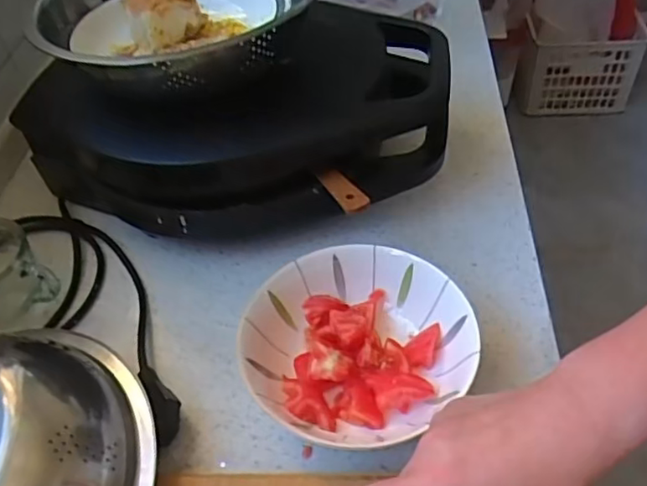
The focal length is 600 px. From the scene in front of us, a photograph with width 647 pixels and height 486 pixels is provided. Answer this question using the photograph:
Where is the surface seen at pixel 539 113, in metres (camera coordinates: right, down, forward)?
(0.694, -0.415, 1.951)

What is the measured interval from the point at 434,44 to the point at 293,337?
352mm

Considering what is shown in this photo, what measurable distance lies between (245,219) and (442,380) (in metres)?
0.23

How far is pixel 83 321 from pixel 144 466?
190mm

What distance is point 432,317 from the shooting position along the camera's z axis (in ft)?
1.64

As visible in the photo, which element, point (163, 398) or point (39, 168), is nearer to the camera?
point (163, 398)

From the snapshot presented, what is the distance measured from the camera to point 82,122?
552mm

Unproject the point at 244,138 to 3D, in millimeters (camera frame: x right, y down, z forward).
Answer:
(-69, -91, 523)

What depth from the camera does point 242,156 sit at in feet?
1.70

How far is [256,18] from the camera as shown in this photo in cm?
61.9

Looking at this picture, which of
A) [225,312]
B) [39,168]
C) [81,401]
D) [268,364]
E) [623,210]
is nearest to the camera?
[81,401]

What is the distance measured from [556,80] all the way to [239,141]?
5.344 feet

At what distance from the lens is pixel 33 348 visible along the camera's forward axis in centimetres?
45.2

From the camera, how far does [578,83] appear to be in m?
1.87

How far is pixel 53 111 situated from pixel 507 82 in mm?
1566

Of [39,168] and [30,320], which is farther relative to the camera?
[39,168]

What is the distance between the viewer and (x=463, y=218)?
62.2 centimetres

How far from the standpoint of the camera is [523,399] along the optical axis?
0.32 meters

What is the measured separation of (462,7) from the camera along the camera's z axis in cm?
83.7

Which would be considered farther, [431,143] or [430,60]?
[430,60]

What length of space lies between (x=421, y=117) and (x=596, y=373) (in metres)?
0.29

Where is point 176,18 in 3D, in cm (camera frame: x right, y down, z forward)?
(-14.1, -21.4, 57.7)

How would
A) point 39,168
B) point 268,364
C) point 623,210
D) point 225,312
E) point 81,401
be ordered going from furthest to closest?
point 623,210, point 39,168, point 225,312, point 268,364, point 81,401
